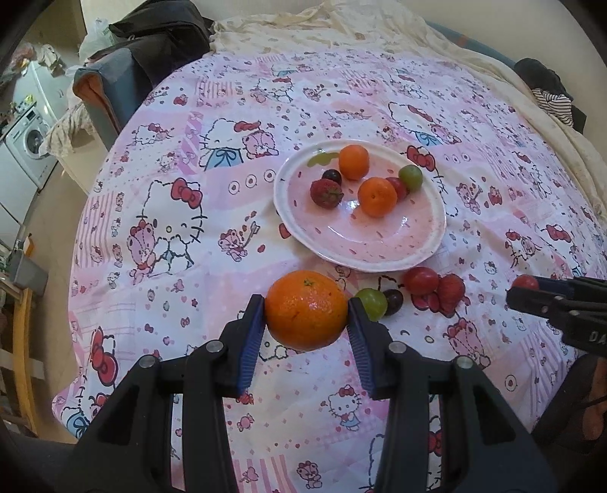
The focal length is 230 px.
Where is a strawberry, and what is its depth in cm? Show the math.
Pixel: (326, 193)
Endpoints: (310, 188), (341, 199)
Size in the image = √((341 − 310)² + (199 − 188)²) = 33 px
True size ≈ 3.7 cm
Depth = focal length × true size / size in the image = 230 × 3.7 / 33 = 25.8 cm
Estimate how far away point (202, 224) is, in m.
0.240
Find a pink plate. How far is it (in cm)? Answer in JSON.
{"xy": [379, 247], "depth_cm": 23.6}
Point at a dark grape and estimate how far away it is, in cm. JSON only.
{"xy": [332, 176], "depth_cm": 26.9}
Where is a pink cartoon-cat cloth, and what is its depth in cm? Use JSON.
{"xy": [189, 227], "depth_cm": 23.5}
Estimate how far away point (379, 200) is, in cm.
23.5
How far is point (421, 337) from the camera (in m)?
0.178
